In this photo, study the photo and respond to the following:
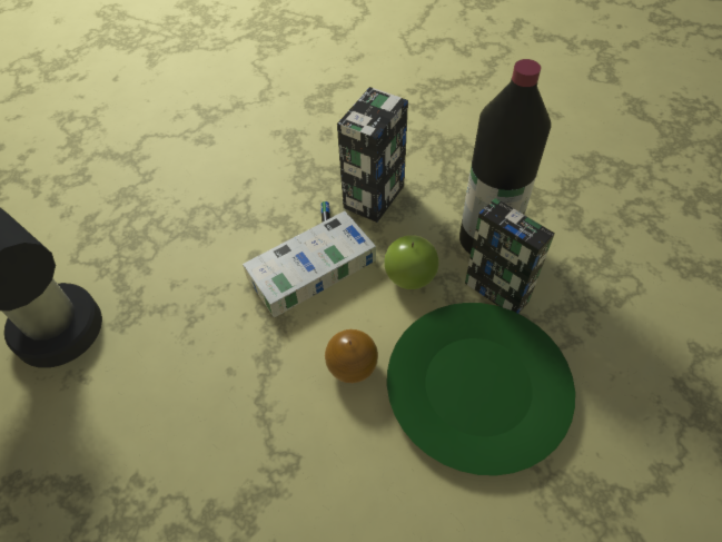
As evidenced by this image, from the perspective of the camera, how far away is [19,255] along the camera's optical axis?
675 millimetres

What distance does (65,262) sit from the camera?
0.924m

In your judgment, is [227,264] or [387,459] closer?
[387,459]

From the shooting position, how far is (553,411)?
75.2 cm

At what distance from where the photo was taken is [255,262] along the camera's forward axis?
2.850 ft

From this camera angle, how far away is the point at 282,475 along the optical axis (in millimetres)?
726

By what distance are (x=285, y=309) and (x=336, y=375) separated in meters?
0.145

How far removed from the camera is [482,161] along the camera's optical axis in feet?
2.507

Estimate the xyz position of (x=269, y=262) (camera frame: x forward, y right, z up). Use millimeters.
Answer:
(868, -133, 13)

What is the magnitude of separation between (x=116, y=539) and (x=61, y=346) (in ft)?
0.865

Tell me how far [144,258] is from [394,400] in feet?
1.484

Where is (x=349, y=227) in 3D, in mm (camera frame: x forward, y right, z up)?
(902, -17, 66)

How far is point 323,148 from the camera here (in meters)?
1.056

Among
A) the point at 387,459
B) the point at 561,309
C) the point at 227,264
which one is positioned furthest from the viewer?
the point at 227,264

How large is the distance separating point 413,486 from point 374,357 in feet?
0.531

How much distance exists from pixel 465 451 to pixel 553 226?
1.314ft

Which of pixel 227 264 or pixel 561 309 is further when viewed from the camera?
pixel 227 264

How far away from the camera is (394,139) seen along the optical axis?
2.847 feet

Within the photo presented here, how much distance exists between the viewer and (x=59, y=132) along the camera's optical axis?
1.099 meters

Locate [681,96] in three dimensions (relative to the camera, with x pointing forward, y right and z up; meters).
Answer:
(1.111, 0.597, 0.325)

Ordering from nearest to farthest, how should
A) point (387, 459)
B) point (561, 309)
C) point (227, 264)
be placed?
1. point (387, 459)
2. point (561, 309)
3. point (227, 264)

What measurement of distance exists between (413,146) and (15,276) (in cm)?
65.5
